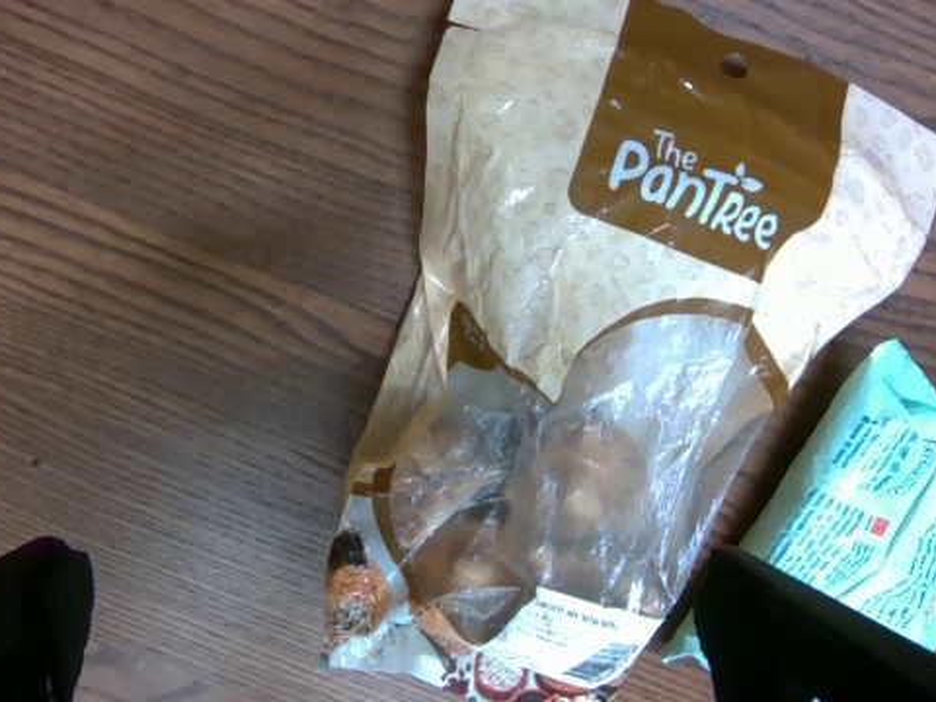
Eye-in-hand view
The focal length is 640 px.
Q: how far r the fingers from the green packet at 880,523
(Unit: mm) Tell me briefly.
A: The separation between the fingertips and the green packet at 880,523 measures 182 millimetres.
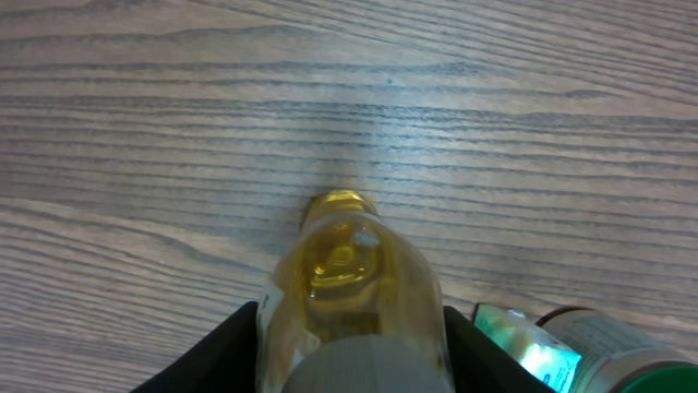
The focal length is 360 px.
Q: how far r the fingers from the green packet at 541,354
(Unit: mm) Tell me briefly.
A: The separation between the fingertips and the green packet at 541,354 measures 109 millimetres.
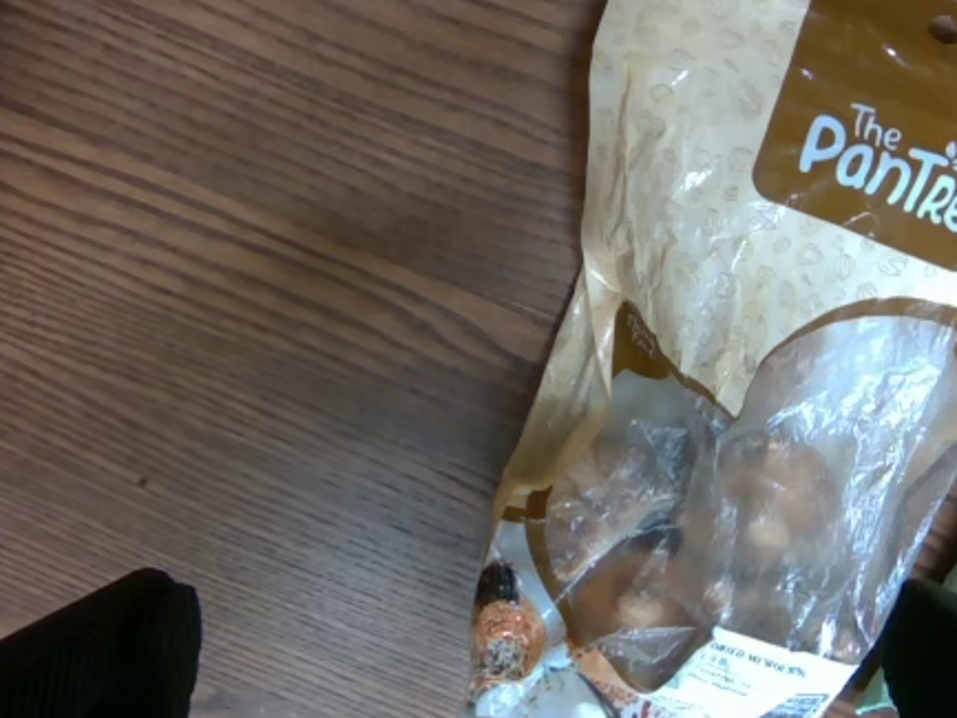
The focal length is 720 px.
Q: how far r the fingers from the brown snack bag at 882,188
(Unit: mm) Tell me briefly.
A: The separation between the fingertips and the brown snack bag at 882,188 measures 126 millimetres.
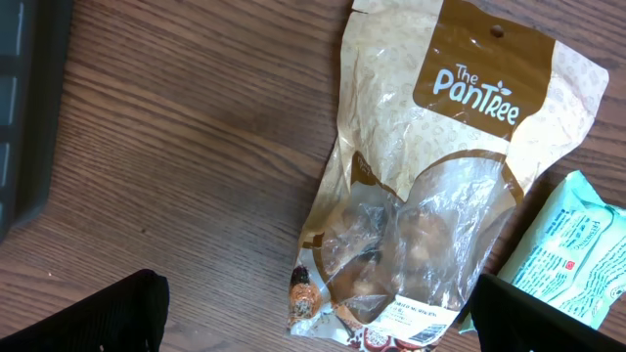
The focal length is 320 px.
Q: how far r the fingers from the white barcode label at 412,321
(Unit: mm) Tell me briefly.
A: The separation between the fingertips and the white barcode label at 412,321 measures 121 millimetres.
